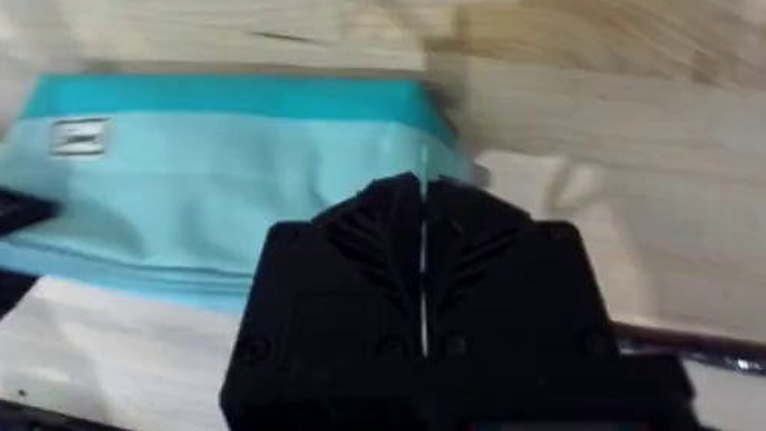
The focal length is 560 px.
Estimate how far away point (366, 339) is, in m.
0.112
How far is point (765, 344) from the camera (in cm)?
30.0
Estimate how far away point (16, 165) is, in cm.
27.0
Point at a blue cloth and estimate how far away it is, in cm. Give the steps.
Position in the image: (182, 160)
Edge pixels: (218, 308), (225, 75)
Apparent size = √((225 - 218)² + (308 - 75)²) = 233 px
True size ≈ 10.8 cm
Distance from the camera = focal length · true size / apparent size = 560 · 10.8 / 233 = 26.0 cm
